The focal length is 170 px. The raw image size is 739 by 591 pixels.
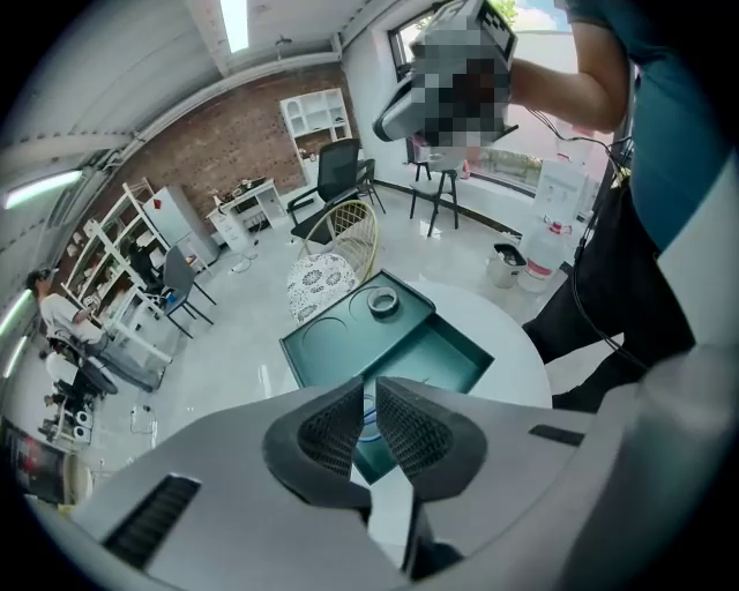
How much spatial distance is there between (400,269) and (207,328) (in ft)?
10.210

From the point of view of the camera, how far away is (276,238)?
144.14 inches

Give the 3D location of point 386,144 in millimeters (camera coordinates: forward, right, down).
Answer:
(3722, 441, -3878)

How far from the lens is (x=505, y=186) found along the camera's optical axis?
2.105 metres

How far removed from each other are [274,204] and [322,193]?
9.620 feet

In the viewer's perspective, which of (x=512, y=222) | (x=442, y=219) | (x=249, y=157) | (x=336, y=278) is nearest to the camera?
(x=336, y=278)

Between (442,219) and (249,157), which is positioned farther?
(249,157)

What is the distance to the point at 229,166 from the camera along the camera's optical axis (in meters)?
3.269

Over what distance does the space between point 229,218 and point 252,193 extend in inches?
32.75

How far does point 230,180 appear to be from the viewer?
350.4 cm

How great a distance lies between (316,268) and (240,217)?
4.631 metres

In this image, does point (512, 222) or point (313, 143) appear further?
point (313, 143)

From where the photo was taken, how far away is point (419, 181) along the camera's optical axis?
8.003 ft

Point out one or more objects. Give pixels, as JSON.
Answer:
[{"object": "box tray", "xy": [445, 357]}]

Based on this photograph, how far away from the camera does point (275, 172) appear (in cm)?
396.9

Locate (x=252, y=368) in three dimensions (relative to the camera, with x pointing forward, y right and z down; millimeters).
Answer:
(1668, -1312, 842)

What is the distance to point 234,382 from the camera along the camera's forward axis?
1572 millimetres

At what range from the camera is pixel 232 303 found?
2.446 m
